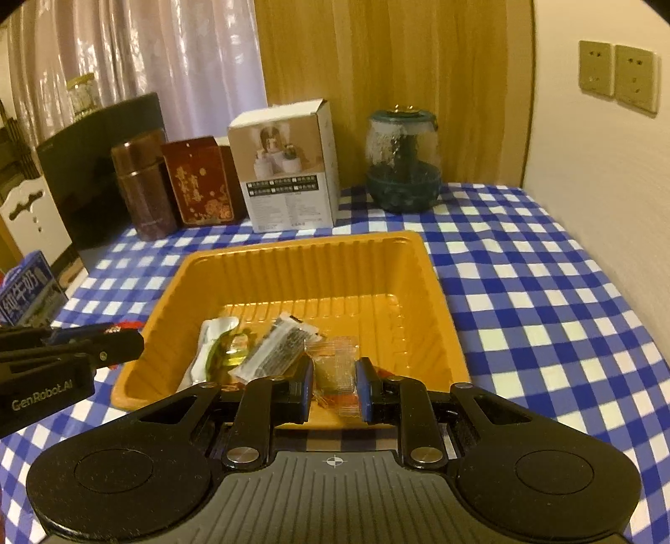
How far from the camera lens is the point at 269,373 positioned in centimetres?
27.0

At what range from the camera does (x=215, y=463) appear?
0.178 feet

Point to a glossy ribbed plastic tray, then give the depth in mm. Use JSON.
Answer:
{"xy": [293, 268], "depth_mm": 349}

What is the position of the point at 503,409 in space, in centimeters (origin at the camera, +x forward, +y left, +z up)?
(7.2, -4.5, -3.3)

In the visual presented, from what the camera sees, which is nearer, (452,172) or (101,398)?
(101,398)

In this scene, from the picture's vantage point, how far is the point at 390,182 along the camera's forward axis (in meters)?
0.459

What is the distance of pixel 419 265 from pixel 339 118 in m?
0.361

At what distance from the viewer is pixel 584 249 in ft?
1.301

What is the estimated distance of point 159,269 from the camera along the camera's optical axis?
44.5cm

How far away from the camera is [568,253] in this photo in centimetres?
38.6

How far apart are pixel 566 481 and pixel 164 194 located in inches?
24.20

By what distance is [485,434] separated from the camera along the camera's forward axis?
0.060 metres

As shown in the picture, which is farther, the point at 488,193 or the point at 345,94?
the point at 488,193

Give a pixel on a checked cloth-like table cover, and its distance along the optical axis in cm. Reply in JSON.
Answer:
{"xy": [524, 293], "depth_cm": 33.6}

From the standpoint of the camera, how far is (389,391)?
0.308ft

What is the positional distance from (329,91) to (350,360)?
1.660 feet

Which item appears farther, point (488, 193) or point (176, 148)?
point (488, 193)

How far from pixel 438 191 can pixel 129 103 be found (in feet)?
2.681

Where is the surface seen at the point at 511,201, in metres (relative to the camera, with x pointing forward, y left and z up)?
(0.520, -0.338, 0.168)
